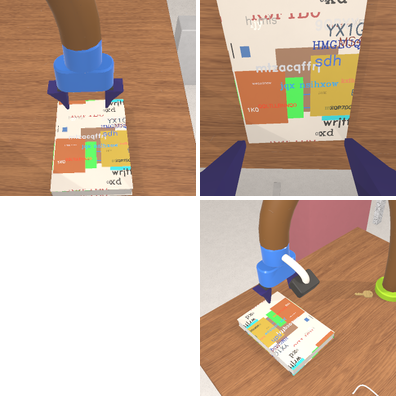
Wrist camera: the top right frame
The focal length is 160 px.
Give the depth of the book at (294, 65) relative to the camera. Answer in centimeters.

It's roughly 18.2cm from the lens.

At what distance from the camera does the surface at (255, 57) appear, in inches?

About 6.9in from the camera.

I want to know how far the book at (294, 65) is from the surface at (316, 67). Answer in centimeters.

Estimated: 2.5cm.

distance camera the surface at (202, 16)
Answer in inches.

I'd say 7.0in.

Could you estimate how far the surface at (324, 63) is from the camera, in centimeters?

The depth is 18.2cm.

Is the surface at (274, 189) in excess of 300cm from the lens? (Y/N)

N

